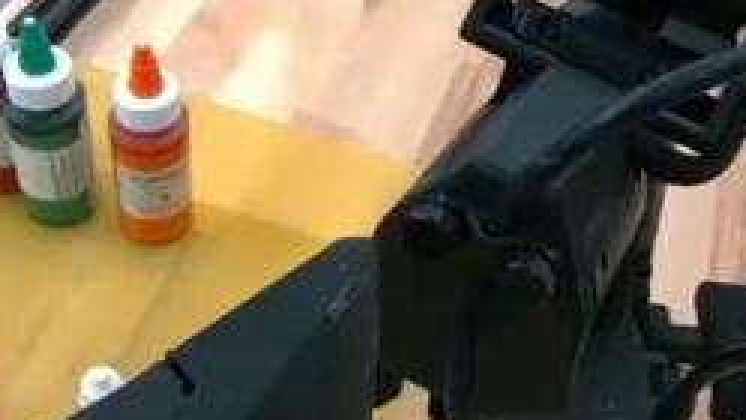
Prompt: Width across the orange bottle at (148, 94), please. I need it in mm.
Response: 32 millimeters

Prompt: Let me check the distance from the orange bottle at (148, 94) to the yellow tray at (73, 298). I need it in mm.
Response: 112 millimeters

